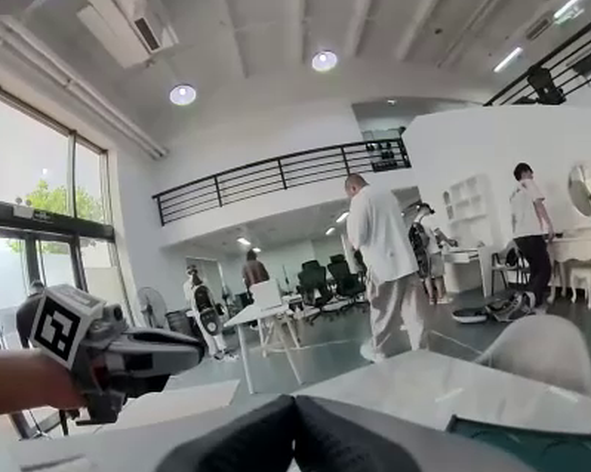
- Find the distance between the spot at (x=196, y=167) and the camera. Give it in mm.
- about 5337 millimeters
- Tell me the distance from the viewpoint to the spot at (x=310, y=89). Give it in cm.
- about 560.1 centimeters
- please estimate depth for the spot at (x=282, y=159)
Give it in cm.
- about 538.8 centimeters
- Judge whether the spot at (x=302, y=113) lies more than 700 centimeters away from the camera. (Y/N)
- N
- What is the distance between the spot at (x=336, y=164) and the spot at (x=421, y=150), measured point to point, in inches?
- about 77.6 inches
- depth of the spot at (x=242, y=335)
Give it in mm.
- about 1926 millimeters
